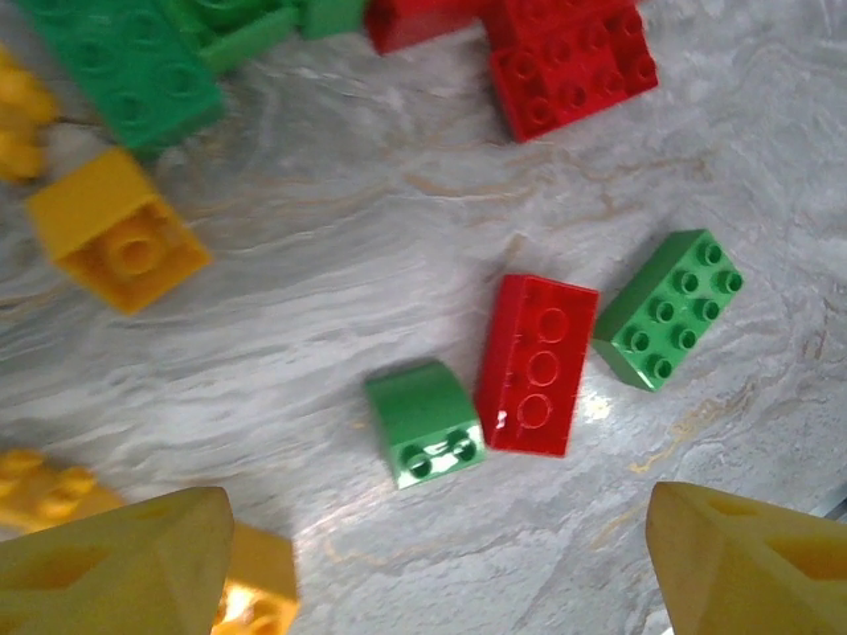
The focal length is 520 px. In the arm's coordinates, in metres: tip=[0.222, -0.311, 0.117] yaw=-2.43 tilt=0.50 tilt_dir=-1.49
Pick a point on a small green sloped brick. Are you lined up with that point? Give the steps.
Small green sloped brick: pixel (424, 423)
Spot straight below the gripper: (351, 400)
Error right in the picture ≈ 0.020 m
Error up in the picture ≈ -0.004 m
Picture right, in the arm's axes = (cos(yaw), sin(yaw)) = (cos(-2.43), sin(-2.43)) = (-0.757, -0.653)
Picture up, in the arm's axes = (-sin(yaw), cos(yaw)) = (0.653, -0.757)
Move = error right · picture right + error up · picture up = 0.020 · (-0.757, -0.653) + (-0.004) · (0.653, -0.757) = (-0.018, -0.010) m
Goal = tip + move = (0.222, -0.311) + (-0.018, -0.010) = (0.204, -0.321) m
Length of the move = √((-0.018)² + (-0.010)²) = 0.021 m
Lined up (within 0.02 m)? 0.021 ≥ 0.02, so no
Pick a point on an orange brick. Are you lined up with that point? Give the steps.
Orange brick: pixel (118, 228)
Spot straight below the gripper: (351, 400)
Error right in the picture ≈ -0.069 m
Error up in the picture ≈ 0.058 m
Picture right, in the arm's axes = (cos(yaw), sin(yaw)) = (cos(-2.43), sin(-2.43)) = (-0.757, -0.653)
Picture up, in the arm's axes = (-sin(yaw), cos(yaw)) = (0.653, -0.757)
Move = error right · picture right + error up · picture up = -0.069 · (-0.757, -0.653) + 0.058 · (0.653, -0.757) = (0.090, 0.001) m
Goal = tip + move = (0.222, -0.311) + (0.090, 0.001) = (0.312, -0.310) m
Length of the move = √(0.090² + 0.001²) = 0.090 m
Lined up (within 0.02 m)? 0.090 ≥ 0.02, so no
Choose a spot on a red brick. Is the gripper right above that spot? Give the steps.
Red brick: pixel (536, 364)
Spot straight below the gripper: (351, 400)
Error right in the picture ≈ 0.066 m
Error up in the picture ≈ 0.013 m
Picture right, in the arm's axes = (cos(yaw), sin(yaw)) = (cos(-2.43), sin(-2.43)) = (-0.757, -0.653)
Picture up, in the arm's axes = (-sin(yaw), cos(yaw)) = (0.653, -0.757)
Move = error right · picture right + error up · picture up = 0.066 · (-0.757, -0.653) + 0.013 · (0.653, -0.757) = (-0.041, -0.053) m
Goal = tip + move = (0.222, -0.311) + (-0.041, -0.053) = (0.181, -0.364) m
Length of the move = √((-0.041)² + (-0.053)²) = 0.067 m
Lined up (within 0.02 m)? 0.067 ≥ 0.02, so no
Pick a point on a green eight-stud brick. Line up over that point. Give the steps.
Green eight-stud brick: pixel (670, 308)
Spot straight below the gripper: (351, 400)
Error right in the picture ≈ 0.123 m
Error up in the picture ≈ 0.034 m
Picture right, in the arm's axes = (cos(yaw), sin(yaw)) = (cos(-2.43), sin(-2.43)) = (-0.757, -0.653)
Picture up, in the arm's axes = (-sin(yaw), cos(yaw)) = (0.653, -0.757)
Move = error right · picture right + error up · picture up = 0.123 · (-0.757, -0.653) + 0.034 · (0.653, -0.757) = (-0.071, -0.106) m
Goal = tip + move = (0.222, -0.311) + (-0.071, -0.106) = (0.151, -0.417) m
Length of the move = √((-0.071)² + (-0.106)²) = 0.128 m
Already lined up (within 0.02 m)? 0.128 ≥ 0.02, so no
